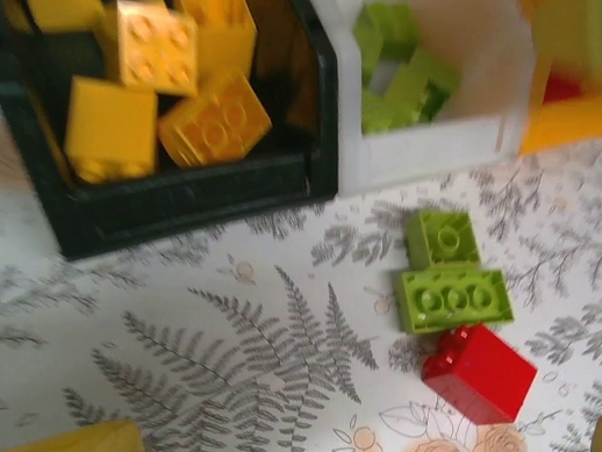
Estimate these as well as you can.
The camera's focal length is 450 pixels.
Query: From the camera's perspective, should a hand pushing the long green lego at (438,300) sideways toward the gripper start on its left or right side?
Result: right
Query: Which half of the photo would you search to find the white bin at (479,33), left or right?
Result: right
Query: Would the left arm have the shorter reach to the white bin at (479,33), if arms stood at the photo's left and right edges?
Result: no
